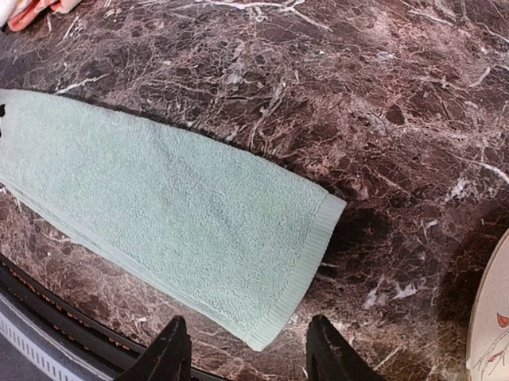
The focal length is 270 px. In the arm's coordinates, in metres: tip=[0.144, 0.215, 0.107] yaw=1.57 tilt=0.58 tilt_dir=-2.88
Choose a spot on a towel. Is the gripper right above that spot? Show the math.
Towel: pixel (227, 232)
Spot straight below the gripper: (271, 278)
Gap right in the picture ~ -0.033 m
Gap up in the picture ~ 0.033 m
Picture right, in the arm's axes = (cos(yaw), sin(yaw)) = (cos(1.57), sin(1.57)) = (0.001, 1.000)
Picture up, in the arm's axes = (-sin(yaw), cos(yaw)) = (-1.000, 0.001)
Move = gap right * picture right + gap up * picture up = -0.033 * (0.001, 1.000) + 0.033 * (-1.000, 0.001) = (-0.033, -0.033) m
New position = tip + move = (0.144, 0.215) + (-0.033, -0.033) = (0.111, 0.182) m
Distance to move = sqrt((-0.033)**2 + (-0.033)**2) = 0.047 m
Lined up (within 0.02 m)? 0.047 >= 0.02, so no
